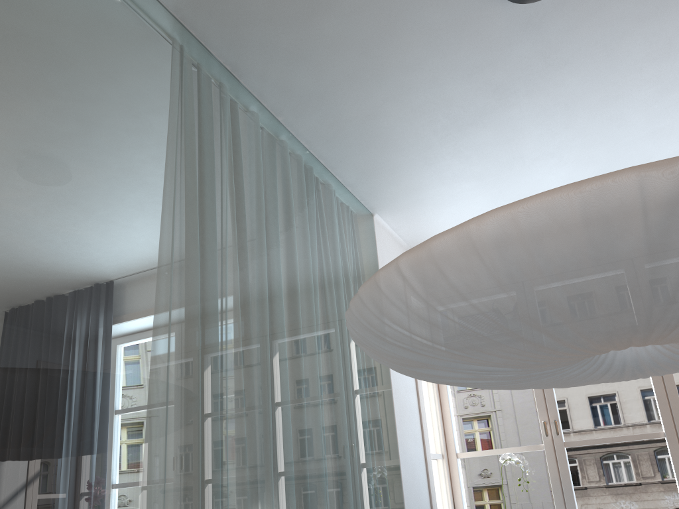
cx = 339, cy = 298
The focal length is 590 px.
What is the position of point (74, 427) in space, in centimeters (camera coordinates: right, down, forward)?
(-59, 29, 130)

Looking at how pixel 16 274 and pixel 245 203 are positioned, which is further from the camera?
pixel 245 203

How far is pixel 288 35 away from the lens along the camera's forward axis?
2.14 m

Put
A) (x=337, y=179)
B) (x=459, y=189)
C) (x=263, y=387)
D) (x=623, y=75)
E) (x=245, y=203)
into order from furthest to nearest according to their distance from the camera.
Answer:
(x=459, y=189)
(x=337, y=179)
(x=623, y=75)
(x=245, y=203)
(x=263, y=387)

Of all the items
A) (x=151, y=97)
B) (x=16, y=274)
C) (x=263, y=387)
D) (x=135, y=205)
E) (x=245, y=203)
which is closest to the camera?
(x=16, y=274)

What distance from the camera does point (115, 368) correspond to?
1449 millimetres

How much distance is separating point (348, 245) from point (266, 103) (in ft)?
2.90

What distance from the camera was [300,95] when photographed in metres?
2.47

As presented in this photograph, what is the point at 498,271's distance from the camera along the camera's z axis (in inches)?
42.1

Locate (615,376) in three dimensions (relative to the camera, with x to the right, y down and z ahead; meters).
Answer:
(0.81, 0.23, 1.72)

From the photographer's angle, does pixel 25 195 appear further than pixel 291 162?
No

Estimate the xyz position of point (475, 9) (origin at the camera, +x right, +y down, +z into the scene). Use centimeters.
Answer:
(49, -103, 210)

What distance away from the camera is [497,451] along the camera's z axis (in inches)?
151

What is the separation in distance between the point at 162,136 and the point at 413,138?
1.39 metres

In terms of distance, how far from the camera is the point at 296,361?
2.31 metres

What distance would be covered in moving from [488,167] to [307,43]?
1358mm

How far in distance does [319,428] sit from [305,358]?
285 millimetres

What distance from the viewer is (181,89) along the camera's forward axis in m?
1.96

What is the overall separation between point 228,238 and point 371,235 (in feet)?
5.10

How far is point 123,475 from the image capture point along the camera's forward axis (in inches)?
55.2

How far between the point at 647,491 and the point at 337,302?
5736 centimetres

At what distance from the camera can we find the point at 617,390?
5420 centimetres

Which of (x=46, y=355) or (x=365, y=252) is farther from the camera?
(x=365, y=252)
